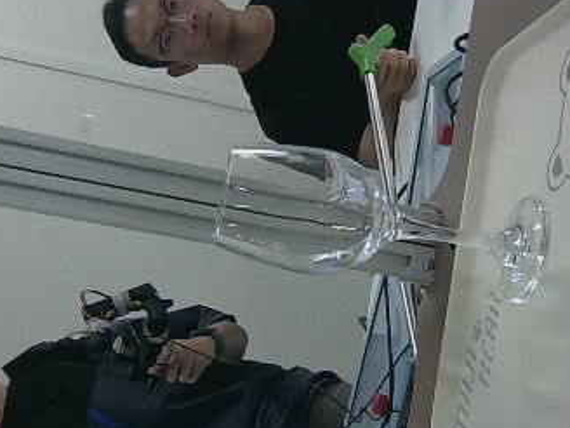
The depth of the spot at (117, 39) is 1.75 meters.
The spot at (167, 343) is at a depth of 1.48 meters.
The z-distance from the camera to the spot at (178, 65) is 1.75 meters.
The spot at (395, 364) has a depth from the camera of 1.03 meters.
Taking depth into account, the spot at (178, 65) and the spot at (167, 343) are 0.61 meters apart.
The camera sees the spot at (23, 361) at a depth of 1.25 meters.
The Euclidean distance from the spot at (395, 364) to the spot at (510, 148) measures 0.52 meters.
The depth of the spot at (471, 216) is 0.61 meters.
